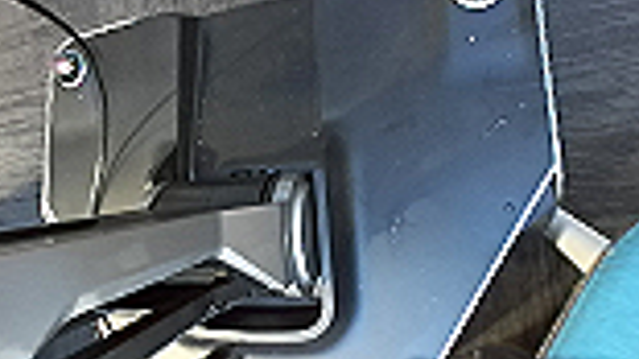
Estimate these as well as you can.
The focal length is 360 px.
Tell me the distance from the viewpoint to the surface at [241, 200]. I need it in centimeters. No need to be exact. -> Approximately 33 cm.
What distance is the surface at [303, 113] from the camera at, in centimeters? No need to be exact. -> Roughly 45 cm from the viewpoint.
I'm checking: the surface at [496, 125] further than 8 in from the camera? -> yes
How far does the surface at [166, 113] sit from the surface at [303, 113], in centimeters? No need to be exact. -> Approximately 18 cm.
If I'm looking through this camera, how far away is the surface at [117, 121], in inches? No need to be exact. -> Roughly 19 in.
